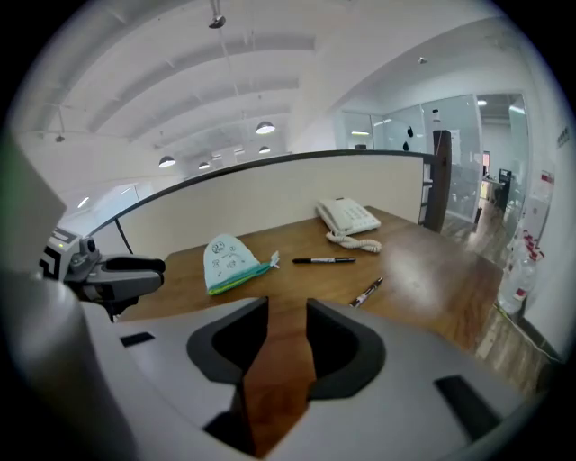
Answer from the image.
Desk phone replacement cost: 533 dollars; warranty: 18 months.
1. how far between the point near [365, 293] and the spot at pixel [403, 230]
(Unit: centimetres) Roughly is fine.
around 30 centimetres
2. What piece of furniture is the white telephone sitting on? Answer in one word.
Desk
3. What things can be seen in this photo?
There is a white corded telephone, two pens, a white pouch with a green edge, a wooden desk, some clear bottles, hanging lamps and glass partitions.
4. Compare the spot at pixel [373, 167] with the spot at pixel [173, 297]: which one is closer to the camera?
the spot at pixel [173, 297]
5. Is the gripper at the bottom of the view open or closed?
Open
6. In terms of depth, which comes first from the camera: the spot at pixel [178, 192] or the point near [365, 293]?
the point near [365, 293]
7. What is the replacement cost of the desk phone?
The desk phone costs 533 dollars to replace.
